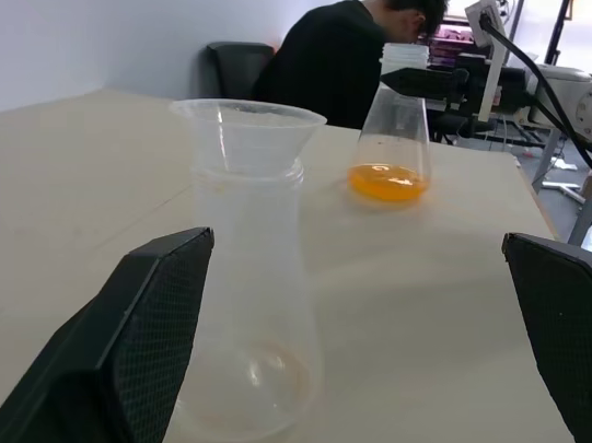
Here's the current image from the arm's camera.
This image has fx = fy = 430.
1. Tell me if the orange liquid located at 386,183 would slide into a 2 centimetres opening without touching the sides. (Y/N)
N.
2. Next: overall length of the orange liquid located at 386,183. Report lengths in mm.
79 millimetres.
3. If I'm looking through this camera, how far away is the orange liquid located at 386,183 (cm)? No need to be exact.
43 centimetres.
